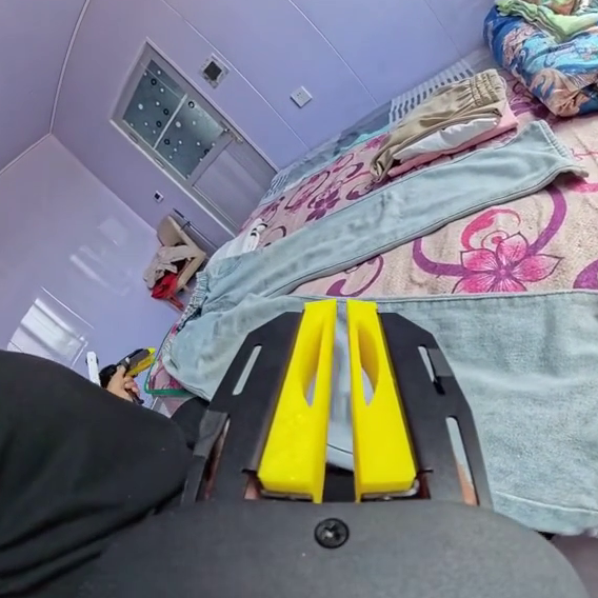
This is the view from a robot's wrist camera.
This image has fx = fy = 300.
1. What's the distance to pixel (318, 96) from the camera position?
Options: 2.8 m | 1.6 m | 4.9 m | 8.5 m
1.6 m
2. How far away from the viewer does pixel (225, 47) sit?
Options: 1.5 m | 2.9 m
1.5 m
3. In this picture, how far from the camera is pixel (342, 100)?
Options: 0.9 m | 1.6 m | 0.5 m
1.6 m
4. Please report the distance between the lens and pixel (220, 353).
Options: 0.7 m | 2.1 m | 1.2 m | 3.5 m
0.7 m
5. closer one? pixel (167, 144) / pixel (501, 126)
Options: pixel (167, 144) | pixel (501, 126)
pixel (501, 126)
